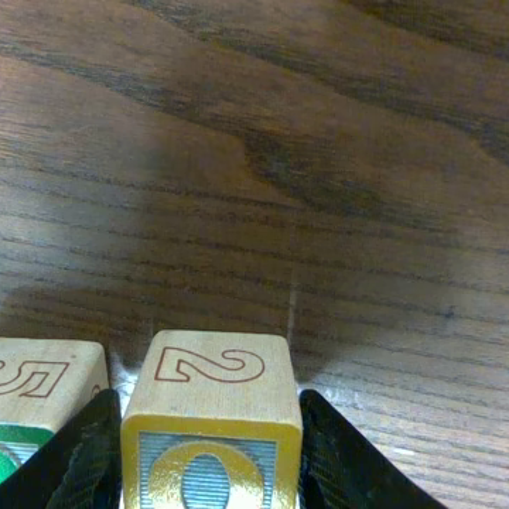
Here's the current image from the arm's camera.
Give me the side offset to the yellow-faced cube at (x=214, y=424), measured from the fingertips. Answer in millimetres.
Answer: right 3
